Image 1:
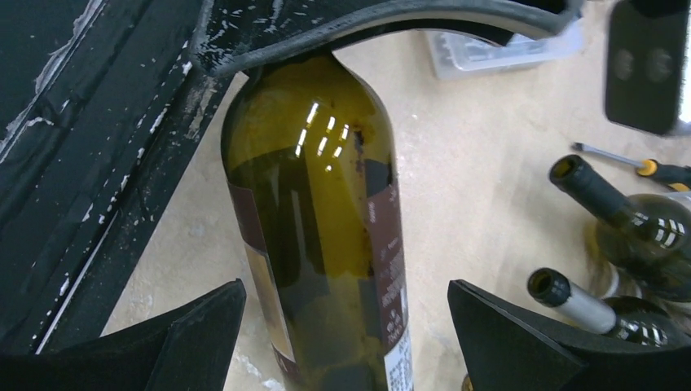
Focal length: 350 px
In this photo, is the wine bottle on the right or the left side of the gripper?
Right.
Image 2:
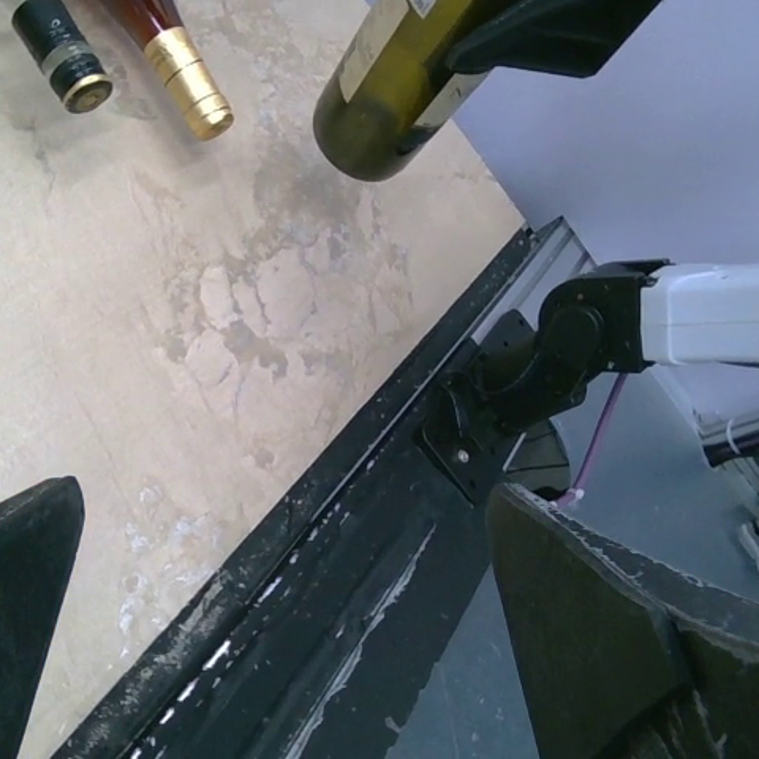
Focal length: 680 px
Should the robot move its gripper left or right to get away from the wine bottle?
Right.
